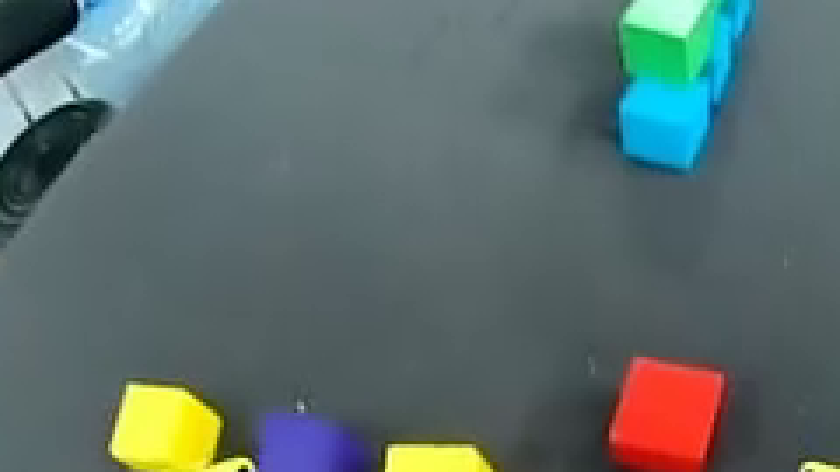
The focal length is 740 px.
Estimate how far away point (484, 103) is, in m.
0.365
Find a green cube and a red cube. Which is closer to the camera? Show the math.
Green cube: at (673, 15), depth: about 29.2 cm
Red cube: at (666, 414), depth: about 22.3 cm
Depths: 22.3 < 29.2
Answer: red cube
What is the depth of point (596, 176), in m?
0.324
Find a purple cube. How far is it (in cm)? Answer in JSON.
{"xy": [316, 466], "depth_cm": 23.0}
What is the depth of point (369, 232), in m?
0.326
